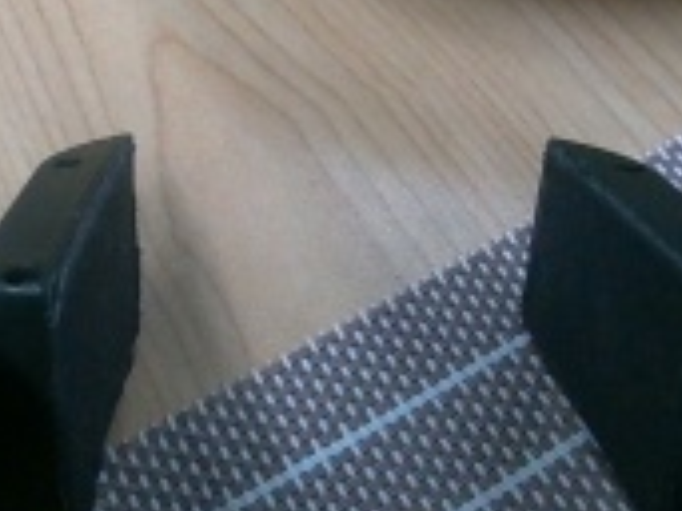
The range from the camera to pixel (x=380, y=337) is one hundred nine millimetres.
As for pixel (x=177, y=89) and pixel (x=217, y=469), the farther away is pixel (x=177, y=89).
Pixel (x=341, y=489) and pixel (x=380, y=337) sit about nineteen millimetres from each other.
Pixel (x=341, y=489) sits one hundred one millimetres from the camera.
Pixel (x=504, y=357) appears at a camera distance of one hundred ten millimetres.
